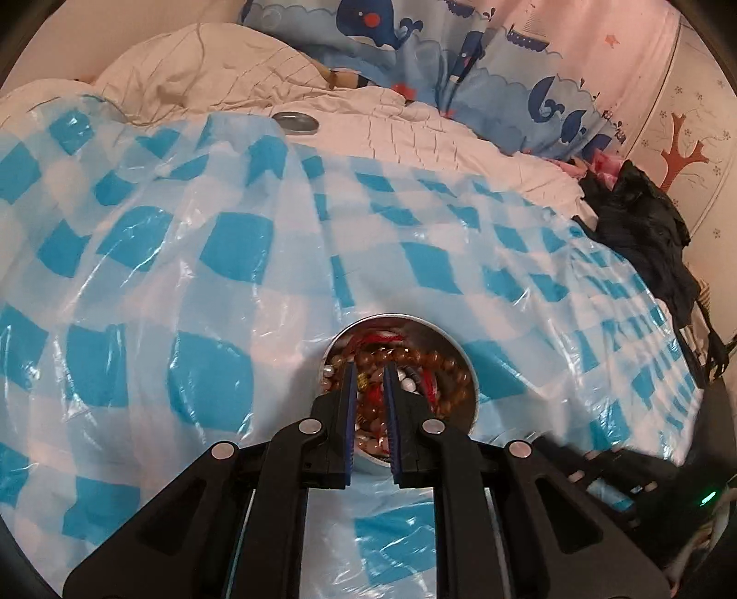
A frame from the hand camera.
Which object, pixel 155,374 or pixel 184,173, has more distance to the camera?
Pixel 184,173
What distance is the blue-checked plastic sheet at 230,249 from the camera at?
Roughly 194 millimetres
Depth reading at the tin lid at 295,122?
Roughly 479 millimetres
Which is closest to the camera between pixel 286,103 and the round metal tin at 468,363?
The round metal tin at 468,363
